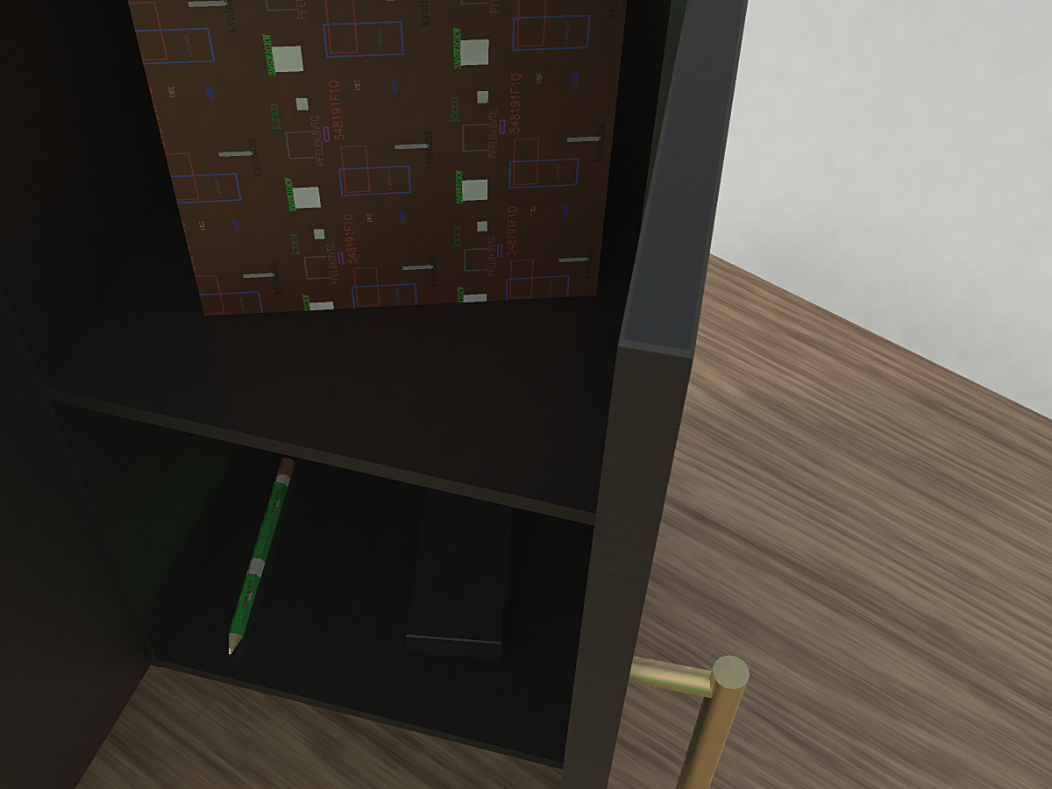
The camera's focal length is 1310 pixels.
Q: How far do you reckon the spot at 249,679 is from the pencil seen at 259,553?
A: 75 mm
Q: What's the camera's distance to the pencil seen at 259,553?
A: 750 mm
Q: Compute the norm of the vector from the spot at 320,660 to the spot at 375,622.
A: 37 mm
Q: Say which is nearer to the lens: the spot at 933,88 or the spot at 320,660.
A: the spot at 320,660
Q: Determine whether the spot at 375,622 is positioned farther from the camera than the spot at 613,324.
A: yes
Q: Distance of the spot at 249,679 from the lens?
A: 709 mm
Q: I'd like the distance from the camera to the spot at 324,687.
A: 708 mm
